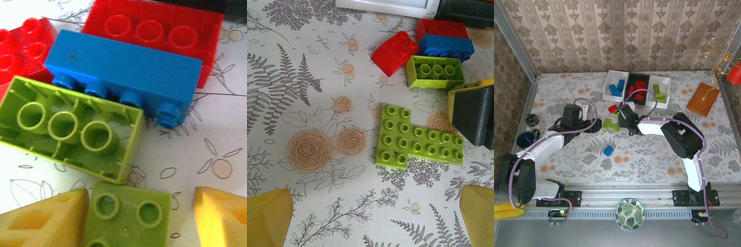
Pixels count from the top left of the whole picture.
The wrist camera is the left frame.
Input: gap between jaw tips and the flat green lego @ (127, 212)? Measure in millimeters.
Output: Approx. 17 mm.
